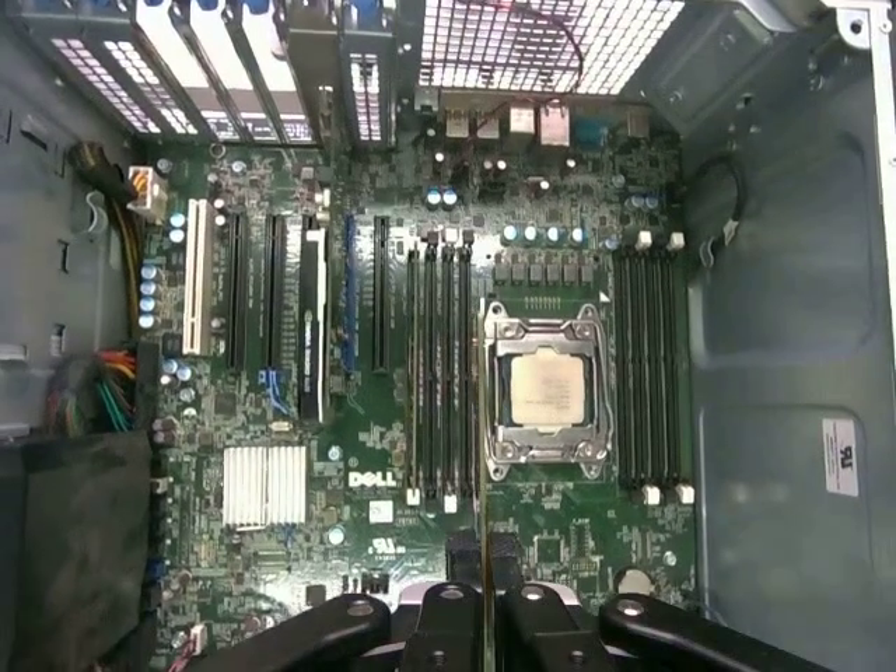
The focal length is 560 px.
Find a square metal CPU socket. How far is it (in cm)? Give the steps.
Position in the image: (549, 412)
Edges: (545, 320), (547, 463)
Size in the image = √((547 - 545)² + (463 - 320)²) = 143 px
Physical size ≈ 8.2 cm
Distance = focal length × physical size / size in the image = 560 × 8.2 / 143 = 32.1 cm
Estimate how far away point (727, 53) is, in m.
0.237
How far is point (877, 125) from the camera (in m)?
0.198
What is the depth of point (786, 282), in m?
0.258
